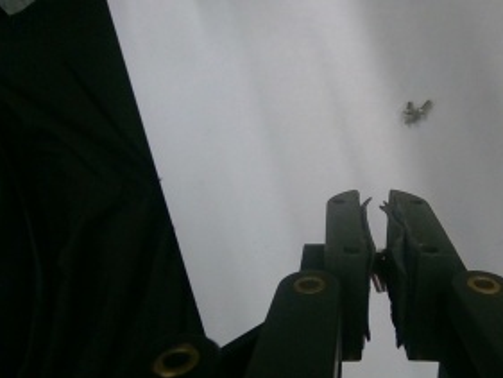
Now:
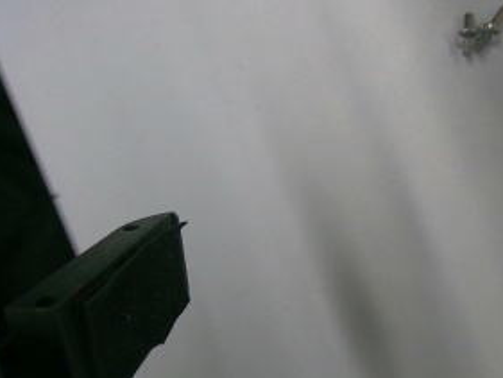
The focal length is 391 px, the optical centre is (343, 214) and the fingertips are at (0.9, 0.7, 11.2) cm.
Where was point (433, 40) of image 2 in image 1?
[390, 114]
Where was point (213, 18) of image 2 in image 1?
[268, 89]
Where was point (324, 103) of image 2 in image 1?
[327, 141]
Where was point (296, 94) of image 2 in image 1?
[311, 135]
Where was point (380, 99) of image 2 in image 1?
[358, 142]
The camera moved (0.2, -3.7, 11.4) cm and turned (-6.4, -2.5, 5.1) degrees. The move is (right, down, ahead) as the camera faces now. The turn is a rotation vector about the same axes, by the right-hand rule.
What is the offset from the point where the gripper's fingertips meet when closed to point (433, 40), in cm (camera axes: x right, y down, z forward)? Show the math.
In image 1: (390, 114)
Lens distortion: small
Without the rotation = (390, 114) rotated by (6.4, 2.5, -5.1) degrees = (398, 60)
Parallax in x = 398 - 433 = -35 px
Pixels from centre = 398 - 343 = 55 px
Depth = (focal length · move right - pixels from centre · move ahead) / parallax = (391 · 0.2 - 55 · 11.4) / (-35) = (78.2 - 627) / (-35) = -548.8 / (-35) = 15.7 cm
Right of the camera = (x - centre x) · depth / focal length = (433 - 343) · 15.7 / 391 = 3.6 cm
Down from the camera = (y - centre y) · depth / focal length = (40 - 214) · 15.7 / 391 = -7.0 cm
From the fingertips = (right, down, depth) - fingertips = (3.6, -7.0, 15.7) - (0.9, 0.7, 11.2) = (2.7, -7.7, 4.5) cm
Between the fingers? no
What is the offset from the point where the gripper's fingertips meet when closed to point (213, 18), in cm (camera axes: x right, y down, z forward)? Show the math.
In image 1: (268, 89)
Lens distortion: small
Without the rotation = (268, 89) rotated by (6.4, 2.5, -5.1) degrees = (270, 47)
Parallax in x = 270 - 213 = 57 px
Pixels from centre = 270 - 343 = -73 px
Depth = (focal length · move right - pixels from centre · move ahead) / parallax = (391 · 0.2 - (-73) · 11.4) / 57 = (78.2 - (-832.2)) / 57 = 910.4 / 57 = 16.0 cm
Right of the camera = (x - centre x) · depth / focal length = (213 - 343) · 16.0 / 391 = -5.3 cm
Down from the camera = (y - centre y) · depth / focal length = (18 - 214) · 16.0 / 391 = -8.0 cm
From the fingertips = (right, down, depth) - fingertips = (-5.3, -8.0, 16.0) - (0.9, 0.7, 11.2) = (-6.2, -8.7, 4.8) cm
Between the fingers? no
